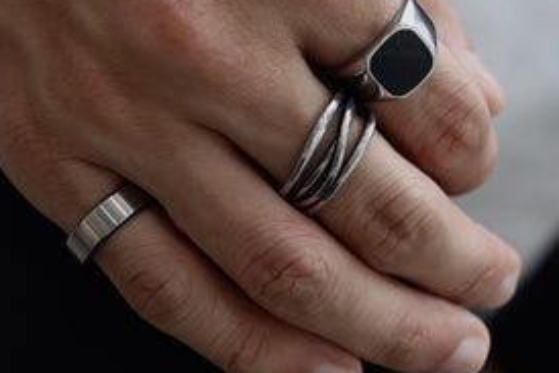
Q1. How far is the stacked silver ring at (329, 153) from me, looking through this camera? Use cm.
A1. 29.5 cm

Q2. Estimate the actual length of the stacked silver ring at (329, 153). Use cm.
A2. 2.1 cm

Q3. I want to know how far the silver signet ring at (396, 58) is from the camera. Use cm.
A3. 29.7 cm

